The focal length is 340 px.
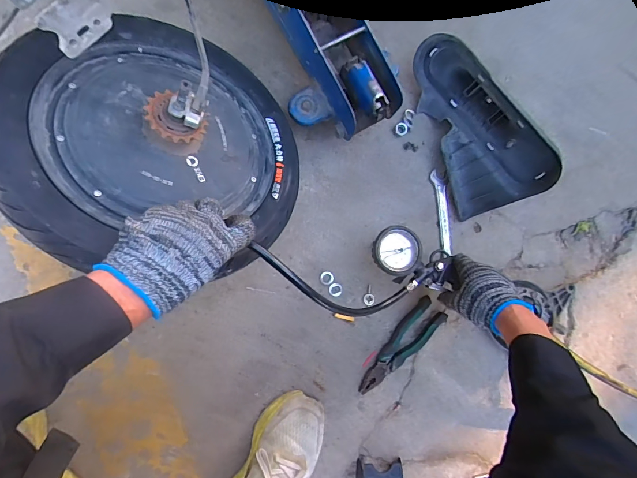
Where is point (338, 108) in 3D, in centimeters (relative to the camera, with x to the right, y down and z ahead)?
(2.9, -18.4, 48.8)

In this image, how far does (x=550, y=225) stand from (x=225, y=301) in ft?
1.923

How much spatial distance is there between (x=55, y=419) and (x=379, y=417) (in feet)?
1.657

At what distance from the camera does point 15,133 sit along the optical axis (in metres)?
0.334

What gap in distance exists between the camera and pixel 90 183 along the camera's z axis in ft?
1.188

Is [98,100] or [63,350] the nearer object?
[63,350]

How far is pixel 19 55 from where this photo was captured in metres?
0.357

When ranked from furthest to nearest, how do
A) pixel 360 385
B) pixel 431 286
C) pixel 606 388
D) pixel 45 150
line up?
1. pixel 606 388
2. pixel 360 385
3. pixel 431 286
4. pixel 45 150

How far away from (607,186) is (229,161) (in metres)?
0.667

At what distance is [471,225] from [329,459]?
0.472 metres

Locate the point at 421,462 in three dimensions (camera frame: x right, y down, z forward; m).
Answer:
(0.182, 0.394, 0.608)

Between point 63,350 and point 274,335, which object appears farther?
point 274,335

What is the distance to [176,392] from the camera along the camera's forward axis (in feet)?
1.778

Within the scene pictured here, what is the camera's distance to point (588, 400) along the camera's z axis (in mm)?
350

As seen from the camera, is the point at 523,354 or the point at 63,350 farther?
the point at 523,354

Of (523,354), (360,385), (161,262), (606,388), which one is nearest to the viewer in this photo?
(161,262)

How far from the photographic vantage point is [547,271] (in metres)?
0.627

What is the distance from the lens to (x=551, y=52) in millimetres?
622

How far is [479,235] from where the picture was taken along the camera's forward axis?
61.5cm

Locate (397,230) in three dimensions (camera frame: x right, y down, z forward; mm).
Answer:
(117, -12, 512)

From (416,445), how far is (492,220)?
1.380 feet

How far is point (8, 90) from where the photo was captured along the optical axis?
1.116ft

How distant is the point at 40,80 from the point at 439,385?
2.333 ft
